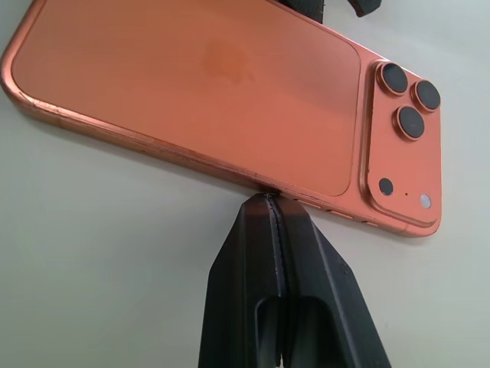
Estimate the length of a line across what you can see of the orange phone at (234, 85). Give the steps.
Actual size ≈ 15.6 cm
Opposite edges: (24, 18), (439, 151)
Apparent size = √((439 - 24)² + (151 - 18)²) = 436 px
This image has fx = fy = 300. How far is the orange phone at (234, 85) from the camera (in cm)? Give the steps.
Distance from the camera = focal length × actual size / apparent size = 300 × 15.6 / 436 = 10.7 cm
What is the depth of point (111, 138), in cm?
8.7
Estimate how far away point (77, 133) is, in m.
0.088
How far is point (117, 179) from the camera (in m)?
0.089
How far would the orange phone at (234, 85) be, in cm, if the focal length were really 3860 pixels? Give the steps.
Distance from the camera = focal length × actual size / apparent size = 3860 × 15.6 / 436 = 138.1 cm
